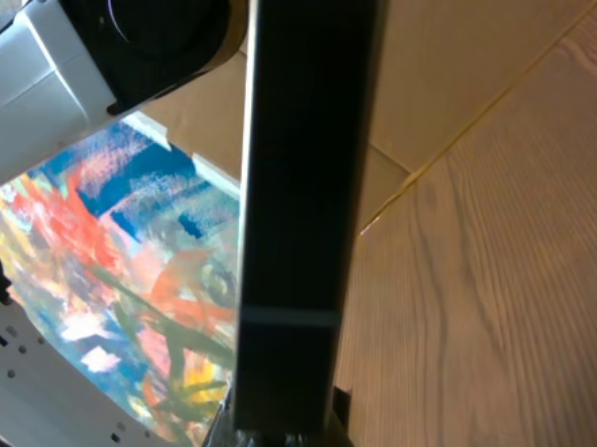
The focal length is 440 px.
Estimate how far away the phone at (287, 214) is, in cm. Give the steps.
Real span ≈ 1.2 cm
Opposite edges: (242, 212), (355, 219)
Span in pixels = sqrt((355 - 242)^2 + (219 - 212)^2) = 113 px
Depth = focal length * real span / span in pixels = 440 * 1.2 / 113 = 4.7 cm
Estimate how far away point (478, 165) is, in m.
0.56
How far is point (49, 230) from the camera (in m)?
1.04
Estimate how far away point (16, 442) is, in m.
0.28
